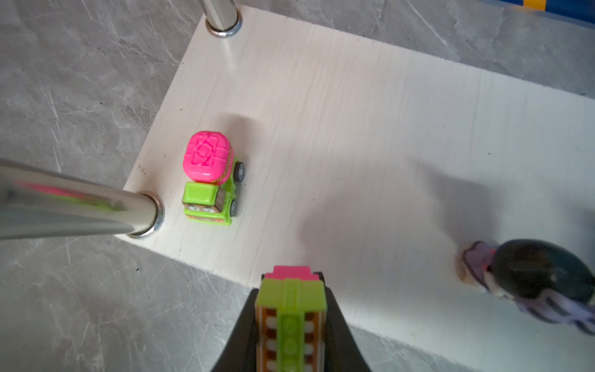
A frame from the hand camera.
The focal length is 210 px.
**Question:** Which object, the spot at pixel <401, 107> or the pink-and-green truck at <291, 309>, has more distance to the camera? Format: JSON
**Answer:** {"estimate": "spot at pixel <401, 107>"}

